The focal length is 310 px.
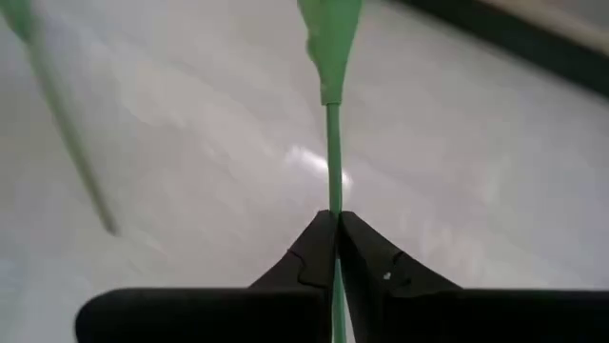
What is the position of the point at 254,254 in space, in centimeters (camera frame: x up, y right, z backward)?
(-5.8, -3.8, -21.5)

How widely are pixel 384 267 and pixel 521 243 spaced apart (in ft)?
0.598

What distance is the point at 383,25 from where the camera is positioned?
23.3 cm

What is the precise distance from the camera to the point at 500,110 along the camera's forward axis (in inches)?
8.40

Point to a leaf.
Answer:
(330, 39)

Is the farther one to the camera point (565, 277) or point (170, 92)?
point (170, 92)

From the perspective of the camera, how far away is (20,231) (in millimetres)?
236

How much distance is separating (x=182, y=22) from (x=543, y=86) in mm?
280

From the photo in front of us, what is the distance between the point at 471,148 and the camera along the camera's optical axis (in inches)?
8.32

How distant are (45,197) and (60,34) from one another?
0.141 metres

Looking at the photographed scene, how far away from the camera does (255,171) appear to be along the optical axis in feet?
0.739

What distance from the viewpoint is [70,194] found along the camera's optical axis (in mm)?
237

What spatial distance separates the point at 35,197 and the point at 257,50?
21.0 cm

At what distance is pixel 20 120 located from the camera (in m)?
0.253

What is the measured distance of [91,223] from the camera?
23.2 centimetres

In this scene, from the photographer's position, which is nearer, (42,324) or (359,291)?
(359,291)

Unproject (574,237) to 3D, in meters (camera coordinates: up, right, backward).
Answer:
(-0.042, 0.171, -0.196)
